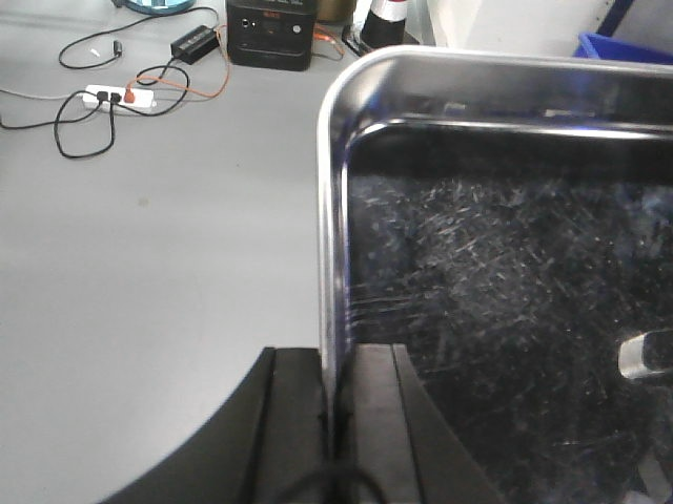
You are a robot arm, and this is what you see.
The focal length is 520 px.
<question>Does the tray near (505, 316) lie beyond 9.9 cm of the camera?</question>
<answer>Yep</answer>
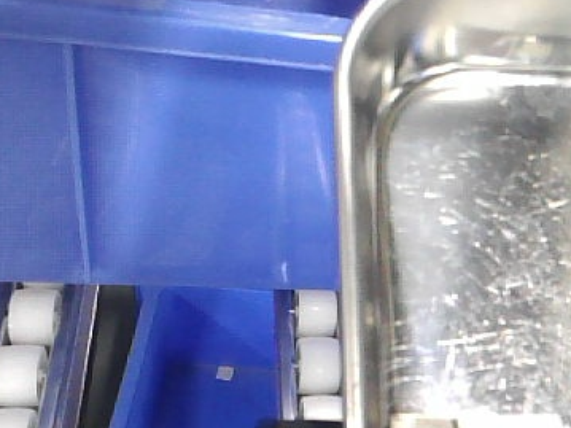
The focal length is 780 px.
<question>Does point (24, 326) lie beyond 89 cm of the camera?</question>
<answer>Nope</answer>
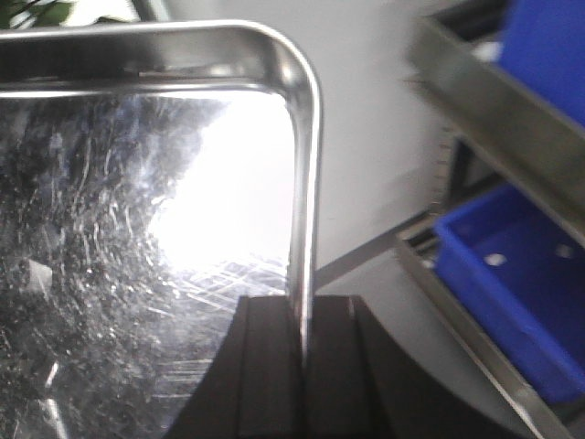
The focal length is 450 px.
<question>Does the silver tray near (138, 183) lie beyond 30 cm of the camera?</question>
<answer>Nope</answer>
